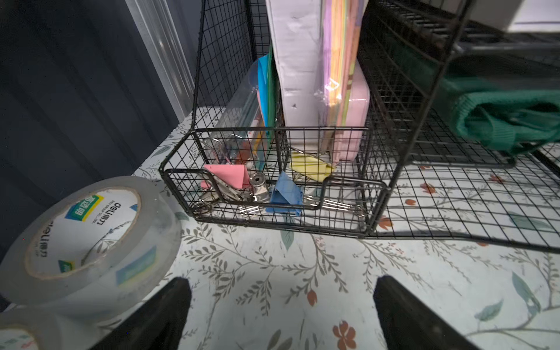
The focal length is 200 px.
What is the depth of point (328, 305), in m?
0.154
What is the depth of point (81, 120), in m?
0.256
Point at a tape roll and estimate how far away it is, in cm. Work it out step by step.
Location: (88, 242)
Edge pixels: (56, 204), (123, 313)
Apparent size = sqrt((123 - 56)**2 + (313 - 204)**2) = 128 px
True size ~ 11.7 cm
Distance from the camera = focal length * true size / apparent size = 200 * 11.7 / 128 = 18.3 cm
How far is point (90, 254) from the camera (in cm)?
20.3
